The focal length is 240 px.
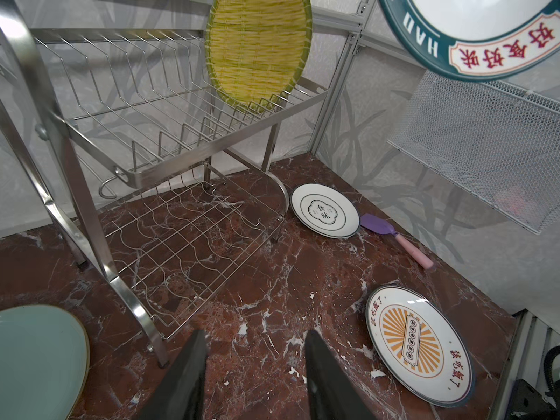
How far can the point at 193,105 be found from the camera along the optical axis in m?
0.526

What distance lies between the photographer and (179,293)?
418 mm

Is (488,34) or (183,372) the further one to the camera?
(488,34)

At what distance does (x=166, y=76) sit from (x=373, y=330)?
2.026ft

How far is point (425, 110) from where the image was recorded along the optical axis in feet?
1.995

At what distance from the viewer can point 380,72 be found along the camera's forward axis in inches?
28.42

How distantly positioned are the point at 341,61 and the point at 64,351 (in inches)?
36.06

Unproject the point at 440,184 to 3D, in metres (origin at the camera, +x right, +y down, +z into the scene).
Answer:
(0.439, -0.065, 0.697)

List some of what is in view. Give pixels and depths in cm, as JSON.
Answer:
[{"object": "celadon plate", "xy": [4, 363], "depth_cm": 28.1}, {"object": "yellow ribbed plate", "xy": [257, 48], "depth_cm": 34.7}]

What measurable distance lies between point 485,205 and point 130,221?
852mm

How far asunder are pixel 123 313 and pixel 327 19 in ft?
2.483

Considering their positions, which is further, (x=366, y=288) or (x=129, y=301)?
(x=366, y=288)

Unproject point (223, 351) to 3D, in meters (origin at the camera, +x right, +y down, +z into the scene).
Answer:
(-0.094, 0.215, 0.377)

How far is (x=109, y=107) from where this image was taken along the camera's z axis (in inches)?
16.49

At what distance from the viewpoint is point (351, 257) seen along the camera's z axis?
0.599 metres

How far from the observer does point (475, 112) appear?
22.17 inches

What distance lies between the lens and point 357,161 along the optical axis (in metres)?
0.852

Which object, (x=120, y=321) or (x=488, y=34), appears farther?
(x=120, y=321)
